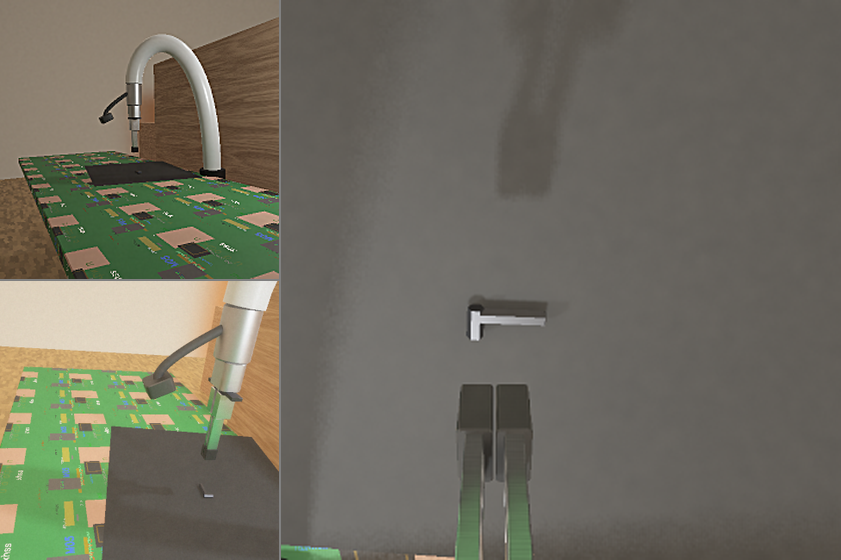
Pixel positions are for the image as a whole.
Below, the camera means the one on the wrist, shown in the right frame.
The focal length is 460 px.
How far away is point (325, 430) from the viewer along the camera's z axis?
0.24 meters

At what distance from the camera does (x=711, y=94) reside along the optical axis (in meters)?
0.20

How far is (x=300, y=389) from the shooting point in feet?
0.74

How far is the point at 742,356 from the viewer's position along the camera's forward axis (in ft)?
0.85

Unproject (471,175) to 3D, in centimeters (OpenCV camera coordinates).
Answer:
(-3.9, -4.5, 19.3)

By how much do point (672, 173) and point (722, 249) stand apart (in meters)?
0.05

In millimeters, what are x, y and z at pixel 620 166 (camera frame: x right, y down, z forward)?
(25, -49, 203)

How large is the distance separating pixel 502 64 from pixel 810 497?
12.42 inches

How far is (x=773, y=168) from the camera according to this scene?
0.21 metres

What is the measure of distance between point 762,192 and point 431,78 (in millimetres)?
151

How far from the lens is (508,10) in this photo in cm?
17.0

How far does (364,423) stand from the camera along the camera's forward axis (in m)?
0.24

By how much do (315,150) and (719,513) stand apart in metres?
0.32

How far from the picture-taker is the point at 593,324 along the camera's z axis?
0.772 ft

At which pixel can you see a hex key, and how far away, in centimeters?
[499,316], 21.7 centimeters
